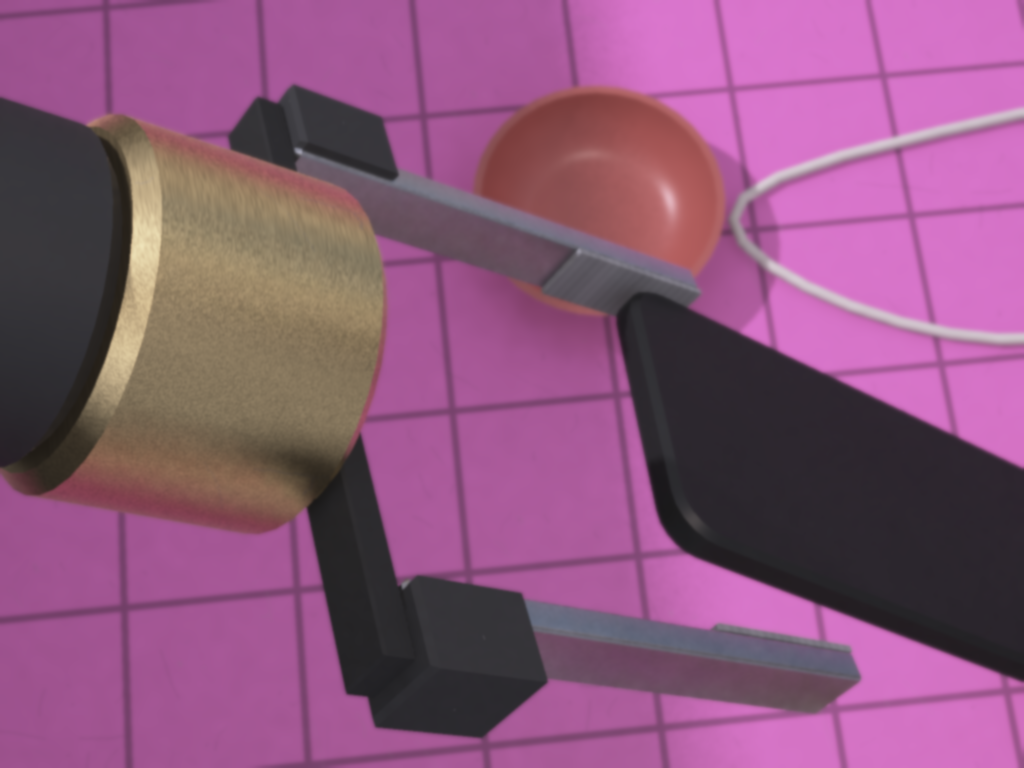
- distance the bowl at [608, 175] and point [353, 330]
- 37.8 centimeters.
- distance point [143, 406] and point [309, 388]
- 2.5 centimeters.
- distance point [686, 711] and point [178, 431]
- 35.1 centimeters.
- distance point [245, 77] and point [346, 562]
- 41.4 centimeters.
